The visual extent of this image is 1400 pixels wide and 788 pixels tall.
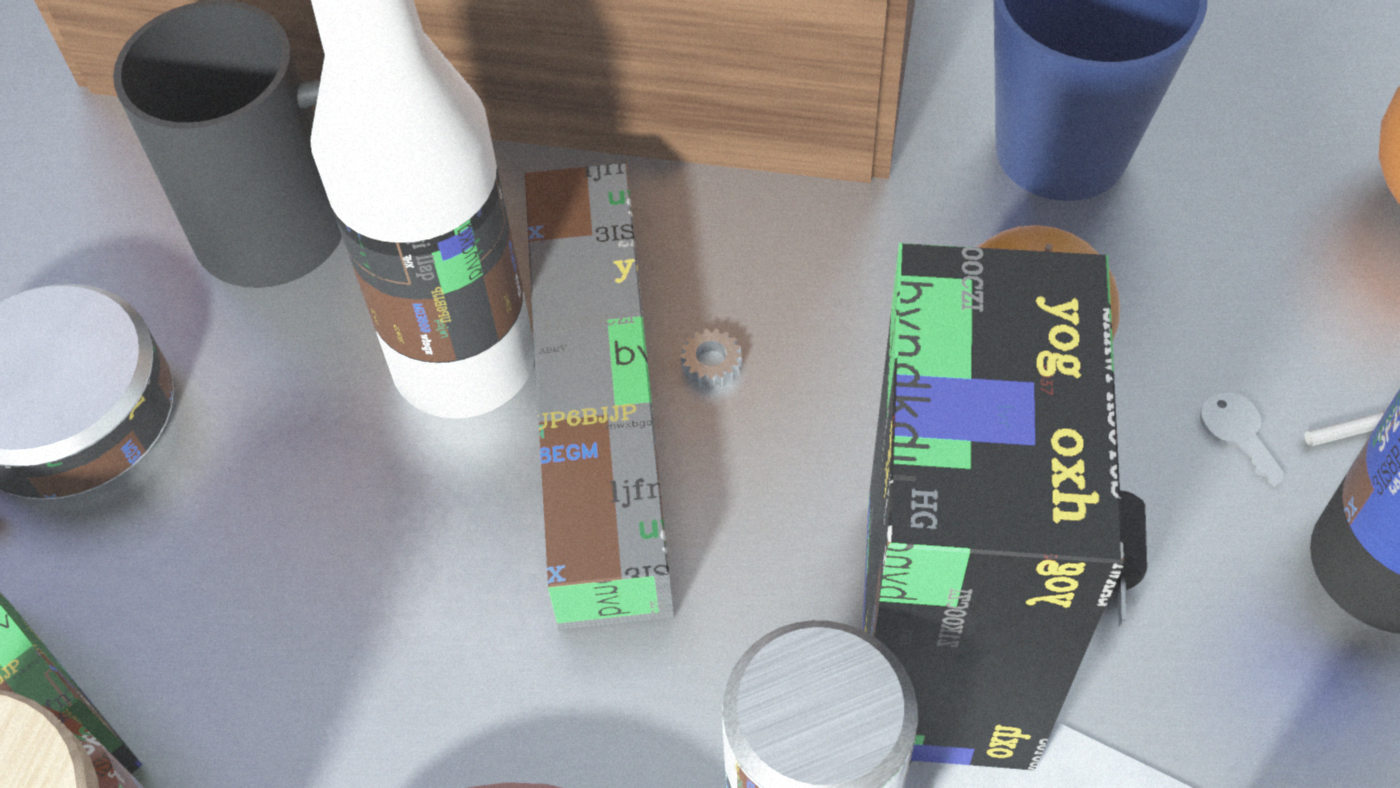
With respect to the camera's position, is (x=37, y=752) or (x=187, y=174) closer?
(x=37, y=752)

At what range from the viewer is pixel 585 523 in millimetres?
571

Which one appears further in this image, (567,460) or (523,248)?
(523,248)

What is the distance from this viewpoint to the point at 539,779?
1.839 ft

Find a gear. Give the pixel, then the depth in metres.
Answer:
[711, 372], 0.641 metres

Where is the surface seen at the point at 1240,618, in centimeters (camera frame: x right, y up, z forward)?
(19.9, -8.3, 58.5)

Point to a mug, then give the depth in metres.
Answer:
(239, 158), 0.615 metres

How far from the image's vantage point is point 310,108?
2.116 ft

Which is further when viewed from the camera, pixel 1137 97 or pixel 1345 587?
pixel 1137 97

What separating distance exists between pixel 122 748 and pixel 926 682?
0.912 ft

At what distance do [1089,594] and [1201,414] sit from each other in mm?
220

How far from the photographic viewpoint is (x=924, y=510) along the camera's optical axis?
0.427 meters

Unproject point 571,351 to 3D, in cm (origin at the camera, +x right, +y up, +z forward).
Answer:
(-4.9, 1.6, 61.1)

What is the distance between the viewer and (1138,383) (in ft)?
2.103

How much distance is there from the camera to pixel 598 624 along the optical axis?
1.931ft

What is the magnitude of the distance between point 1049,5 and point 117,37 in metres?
0.409

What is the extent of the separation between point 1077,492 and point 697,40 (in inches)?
11.59

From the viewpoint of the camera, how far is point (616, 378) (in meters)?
0.604

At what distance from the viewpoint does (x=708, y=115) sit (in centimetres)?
68.3
